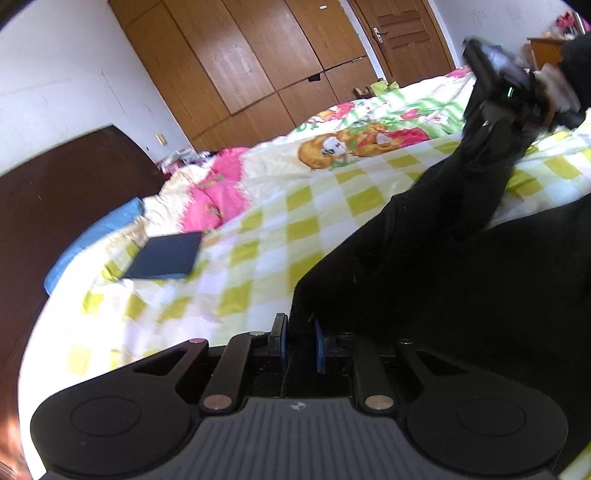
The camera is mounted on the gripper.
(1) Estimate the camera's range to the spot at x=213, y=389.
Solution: 6.4 cm
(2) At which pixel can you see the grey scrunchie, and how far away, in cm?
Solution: This image doesn't seem to have a grey scrunchie in it.
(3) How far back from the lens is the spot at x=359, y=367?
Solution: 7.5 cm
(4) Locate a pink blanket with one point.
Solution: x=218, y=188
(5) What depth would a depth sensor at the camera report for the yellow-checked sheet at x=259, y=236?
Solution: 49.9 cm
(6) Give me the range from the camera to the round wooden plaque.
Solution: The camera can't see the round wooden plaque from here.
